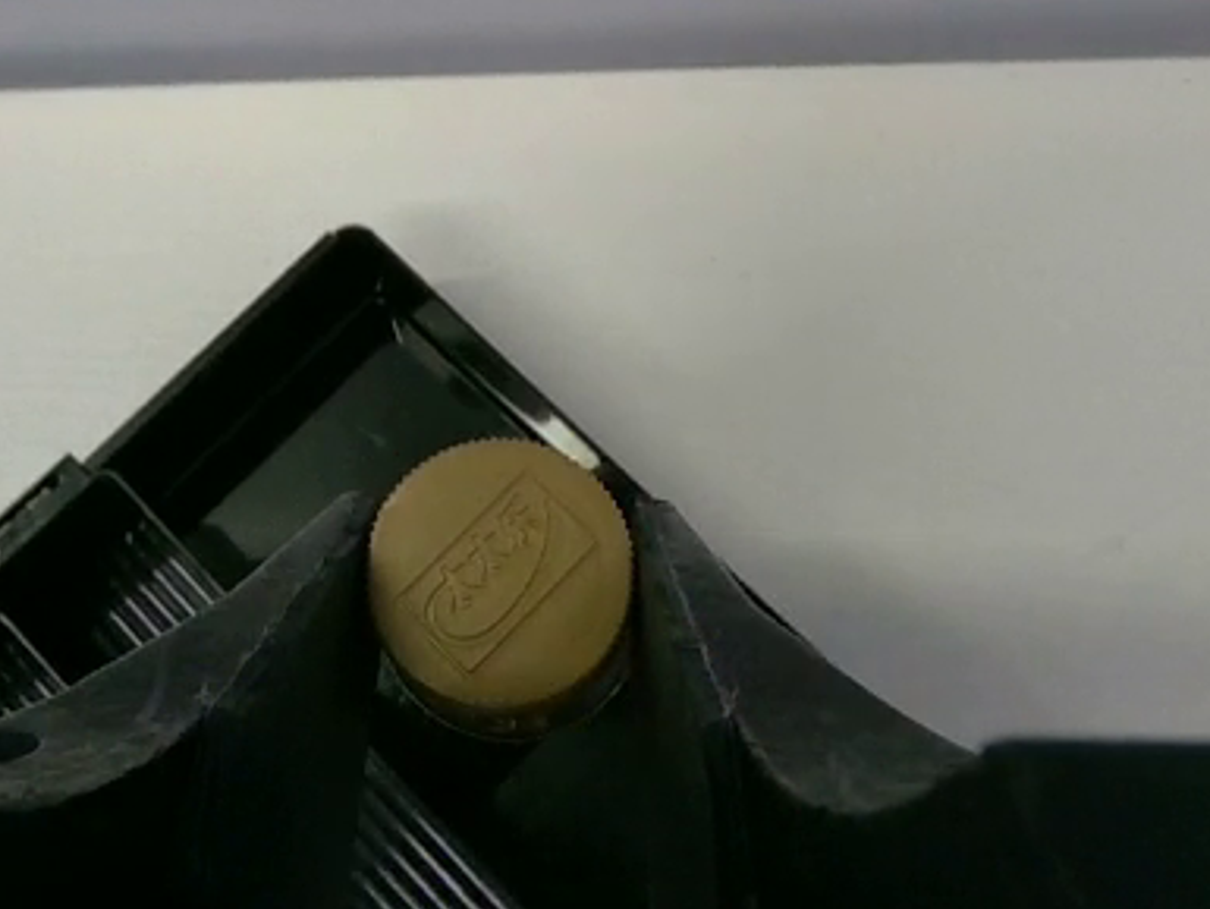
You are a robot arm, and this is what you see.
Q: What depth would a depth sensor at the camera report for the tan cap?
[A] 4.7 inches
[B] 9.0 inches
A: [A] 4.7 inches
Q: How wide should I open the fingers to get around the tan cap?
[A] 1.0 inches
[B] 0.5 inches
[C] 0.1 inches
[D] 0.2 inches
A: [A] 1.0 inches
